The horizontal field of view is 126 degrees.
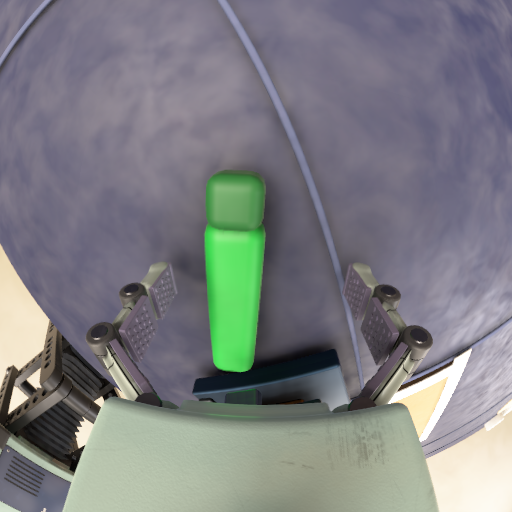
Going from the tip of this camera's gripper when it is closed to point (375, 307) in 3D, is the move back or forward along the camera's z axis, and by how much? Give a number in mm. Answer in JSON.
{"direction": "back", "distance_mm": 43}

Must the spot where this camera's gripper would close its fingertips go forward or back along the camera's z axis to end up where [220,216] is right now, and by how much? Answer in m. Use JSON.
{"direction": "back", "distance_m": 0.029}

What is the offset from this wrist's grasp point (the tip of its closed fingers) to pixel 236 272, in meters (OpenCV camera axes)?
(-0.013, -0.004, -0.012)

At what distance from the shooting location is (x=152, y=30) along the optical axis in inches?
3.25

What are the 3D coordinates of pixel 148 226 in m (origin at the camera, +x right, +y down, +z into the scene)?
(-0.072, -0.020, 0.144)

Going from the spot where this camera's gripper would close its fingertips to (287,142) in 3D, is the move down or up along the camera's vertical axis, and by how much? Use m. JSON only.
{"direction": "up", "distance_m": 0.076}

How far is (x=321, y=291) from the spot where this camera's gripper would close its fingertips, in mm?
52

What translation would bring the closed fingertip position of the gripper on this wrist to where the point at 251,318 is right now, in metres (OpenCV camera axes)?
(-0.005, 0.027, 0.006)

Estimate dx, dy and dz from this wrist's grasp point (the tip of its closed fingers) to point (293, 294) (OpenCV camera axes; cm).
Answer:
(2.5, 1.4, 2.5)

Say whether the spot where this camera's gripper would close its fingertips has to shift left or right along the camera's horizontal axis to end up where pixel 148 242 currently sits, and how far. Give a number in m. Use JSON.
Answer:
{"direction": "left", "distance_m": 0.077}

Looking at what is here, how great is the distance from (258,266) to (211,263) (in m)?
0.03

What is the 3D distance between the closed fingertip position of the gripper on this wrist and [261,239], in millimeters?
28

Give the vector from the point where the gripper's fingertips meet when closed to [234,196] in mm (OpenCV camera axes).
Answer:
(-12, -41, -34)

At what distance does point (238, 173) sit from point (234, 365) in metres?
0.14

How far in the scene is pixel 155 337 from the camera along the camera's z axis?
0.20 meters

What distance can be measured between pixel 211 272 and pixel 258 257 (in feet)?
0.09

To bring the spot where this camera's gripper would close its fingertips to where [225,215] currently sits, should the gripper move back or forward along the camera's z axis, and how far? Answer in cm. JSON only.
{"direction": "back", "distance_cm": 2.9}

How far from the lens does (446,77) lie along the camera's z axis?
0.08 meters

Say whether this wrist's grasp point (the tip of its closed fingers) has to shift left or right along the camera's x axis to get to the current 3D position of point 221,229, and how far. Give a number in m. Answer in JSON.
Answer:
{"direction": "left", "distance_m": 0.020}

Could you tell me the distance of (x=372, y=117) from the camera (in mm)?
106
